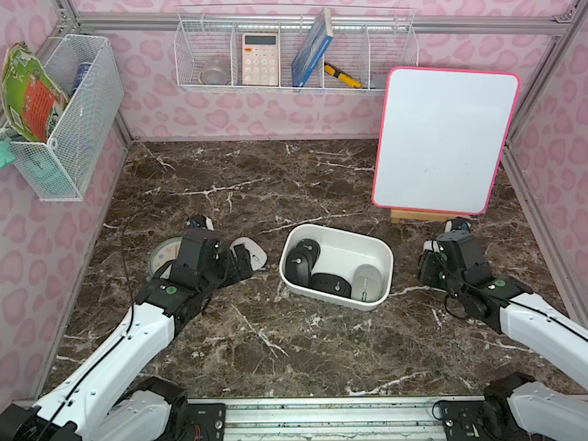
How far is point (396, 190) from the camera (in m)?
0.991
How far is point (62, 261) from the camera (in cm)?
95.2
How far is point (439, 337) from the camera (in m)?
0.855
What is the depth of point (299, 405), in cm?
78.3
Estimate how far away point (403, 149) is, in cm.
94.9
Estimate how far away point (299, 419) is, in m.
0.767
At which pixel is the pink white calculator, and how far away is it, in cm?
(260, 55), 96.6 cm
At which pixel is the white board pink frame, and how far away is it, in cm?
(442, 141), 92.7 cm
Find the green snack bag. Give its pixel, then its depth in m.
(30, 97), 0.751 m
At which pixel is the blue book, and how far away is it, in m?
(306, 61), 0.927 m
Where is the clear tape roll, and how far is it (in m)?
(211, 76), 0.992 m
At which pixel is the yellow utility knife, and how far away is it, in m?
(346, 79), 0.998 m
